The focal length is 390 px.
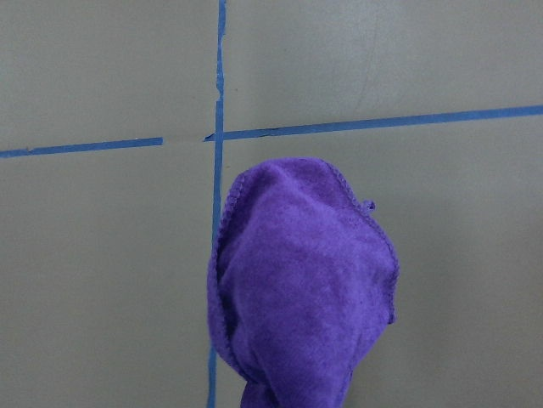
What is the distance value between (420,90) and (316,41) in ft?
0.444

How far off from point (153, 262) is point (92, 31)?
332mm

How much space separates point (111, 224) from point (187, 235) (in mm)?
100

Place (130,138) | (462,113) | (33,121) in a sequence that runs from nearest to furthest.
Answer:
(462,113) < (130,138) < (33,121)

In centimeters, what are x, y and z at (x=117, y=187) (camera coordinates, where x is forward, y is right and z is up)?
(48.8, -19.3, 1.9)

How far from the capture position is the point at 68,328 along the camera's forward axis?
18.43 inches

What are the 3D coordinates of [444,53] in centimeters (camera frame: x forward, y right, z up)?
(43.6, 19.1, 16.6)

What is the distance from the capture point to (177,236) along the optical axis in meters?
0.462

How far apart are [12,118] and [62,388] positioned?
36.0 cm

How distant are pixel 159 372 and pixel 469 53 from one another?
49.2 centimetres

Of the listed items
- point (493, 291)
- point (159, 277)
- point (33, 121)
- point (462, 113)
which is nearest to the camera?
point (493, 291)

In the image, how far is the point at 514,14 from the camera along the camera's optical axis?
428 millimetres

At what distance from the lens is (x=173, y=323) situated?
17.50 inches

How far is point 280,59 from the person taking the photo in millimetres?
474

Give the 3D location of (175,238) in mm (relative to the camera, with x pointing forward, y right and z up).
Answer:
(462, -115, -42)

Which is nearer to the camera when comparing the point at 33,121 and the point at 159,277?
the point at 159,277

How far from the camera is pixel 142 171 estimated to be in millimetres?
485

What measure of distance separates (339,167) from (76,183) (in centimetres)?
33.1

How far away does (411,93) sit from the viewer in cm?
43.6

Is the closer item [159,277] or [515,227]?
[515,227]

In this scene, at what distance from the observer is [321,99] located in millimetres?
455

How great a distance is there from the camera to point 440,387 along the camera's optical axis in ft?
1.253

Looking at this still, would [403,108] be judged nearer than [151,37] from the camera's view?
Yes
